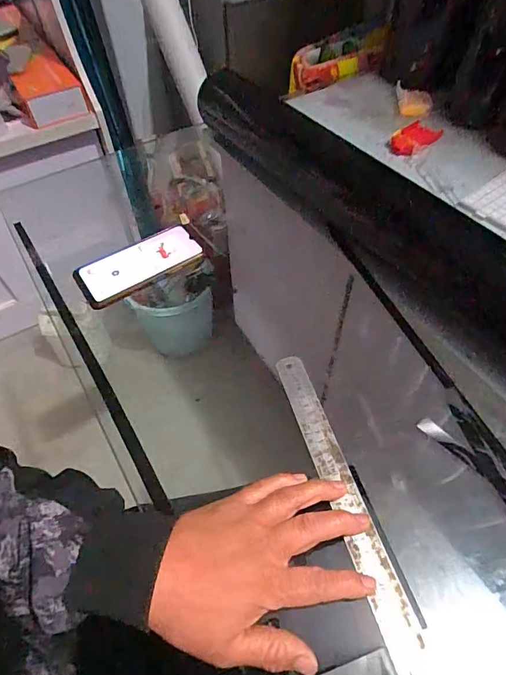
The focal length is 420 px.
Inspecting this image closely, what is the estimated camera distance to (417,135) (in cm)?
69.3

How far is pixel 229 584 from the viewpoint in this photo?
302 millimetres

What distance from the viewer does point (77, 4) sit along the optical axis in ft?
3.367

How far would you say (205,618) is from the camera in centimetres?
29.0

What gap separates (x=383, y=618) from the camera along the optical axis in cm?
32.4

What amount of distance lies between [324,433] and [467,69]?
708 mm

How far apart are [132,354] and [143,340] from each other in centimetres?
6.9

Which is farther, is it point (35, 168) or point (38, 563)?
point (35, 168)

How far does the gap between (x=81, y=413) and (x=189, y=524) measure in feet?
3.616

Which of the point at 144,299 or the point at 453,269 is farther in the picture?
the point at 144,299

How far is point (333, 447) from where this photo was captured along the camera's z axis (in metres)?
0.404

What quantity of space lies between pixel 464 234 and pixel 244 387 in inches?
37.20

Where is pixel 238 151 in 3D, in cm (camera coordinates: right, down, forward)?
(-2.6, -33.1, 74.4)

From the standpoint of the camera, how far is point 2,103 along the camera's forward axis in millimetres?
1009

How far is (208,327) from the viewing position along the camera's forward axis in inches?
50.62

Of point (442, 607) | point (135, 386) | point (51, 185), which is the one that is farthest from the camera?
point (135, 386)

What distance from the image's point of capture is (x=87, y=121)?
1.004 metres

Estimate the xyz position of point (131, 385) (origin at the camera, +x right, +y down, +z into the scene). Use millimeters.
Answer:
(-407, 159, 1409)

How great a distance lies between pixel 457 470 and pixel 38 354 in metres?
1.318

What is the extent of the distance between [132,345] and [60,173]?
0.536 m

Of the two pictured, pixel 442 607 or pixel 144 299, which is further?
pixel 144 299

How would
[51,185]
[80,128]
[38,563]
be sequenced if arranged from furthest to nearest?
[51,185] → [80,128] → [38,563]

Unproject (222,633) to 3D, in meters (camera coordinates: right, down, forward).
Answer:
(-0.021, 0.204, 0.292)
